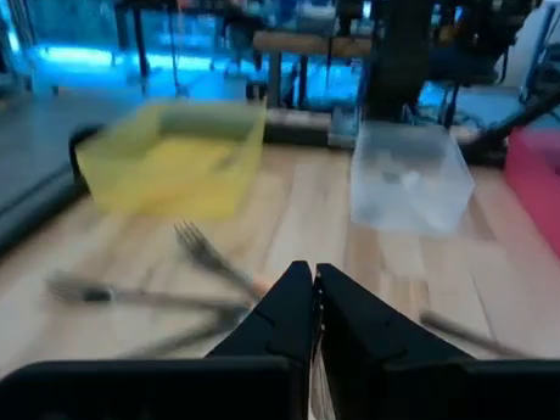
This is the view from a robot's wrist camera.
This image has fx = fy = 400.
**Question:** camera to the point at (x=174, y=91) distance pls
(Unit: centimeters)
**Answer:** The point at (x=174, y=91) is at a depth of 374.1 cm.

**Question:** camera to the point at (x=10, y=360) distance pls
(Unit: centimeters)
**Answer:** The point at (x=10, y=360) is at a depth of 27.7 cm.

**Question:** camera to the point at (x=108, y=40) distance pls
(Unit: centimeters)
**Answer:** The point at (x=108, y=40) is at a depth of 434.4 cm.

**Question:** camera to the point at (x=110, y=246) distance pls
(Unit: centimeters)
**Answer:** The point at (x=110, y=246) is at a depth of 39.9 cm.

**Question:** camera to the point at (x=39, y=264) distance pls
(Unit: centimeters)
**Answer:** The point at (x=39, y=264) is at a depth of 37.0 cm.

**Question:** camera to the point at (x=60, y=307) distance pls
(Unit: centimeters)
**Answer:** The point at (x=60, y=307) is at a depth of 32.4 cm.

